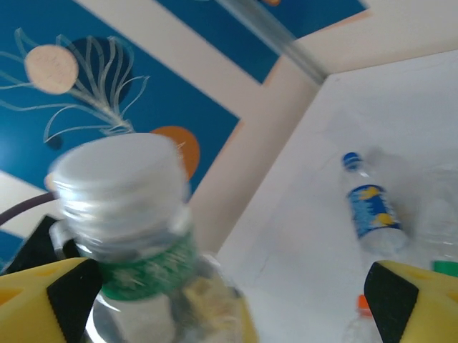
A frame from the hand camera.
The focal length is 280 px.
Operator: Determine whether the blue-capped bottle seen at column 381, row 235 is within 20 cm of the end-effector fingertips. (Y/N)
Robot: N
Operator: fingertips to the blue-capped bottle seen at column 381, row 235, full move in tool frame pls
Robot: 18.3 cm right; 15.0 cm down; 20.1 cm forward
